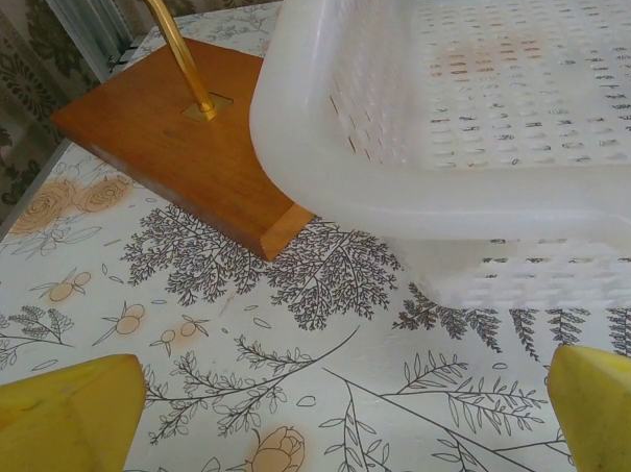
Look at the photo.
1. How do I get my jaws over to the white basket at 436,107? Need all three directions.
A. right by 6 centimetres, up by 3 centimetres and forward by 17 centimetres
B. left by 6 centimetres, down by 3 centimetres and forward by 17 centimetres
C. left by 6 centimetres, up by 3 centimetres and forward by 17 centimetres
D. right by 6 centimetres, down by 3 centimetres and forward by 17 centimetres
A
